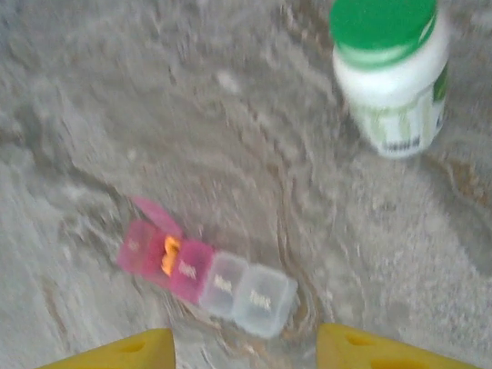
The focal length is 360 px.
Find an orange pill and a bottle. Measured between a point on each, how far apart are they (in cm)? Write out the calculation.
Orange pill: pixel (169, 253), depth ≈ 26.9 cm
Bottle: pixel (392, 67), depth ≈ 14.6 cm
Difference across the image ≈ 14.9 cm
Depth difference = 26.9 − 14.6 = 12.3 cm
Distance = √(difference across the image² + depth difference²) = √(14.9² + 12.3²) = 19.3 cm
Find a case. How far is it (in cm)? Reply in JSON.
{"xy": [207, 272], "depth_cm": 24.0}
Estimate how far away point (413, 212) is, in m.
0.21
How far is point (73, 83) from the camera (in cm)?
42.0
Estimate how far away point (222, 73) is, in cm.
31.3
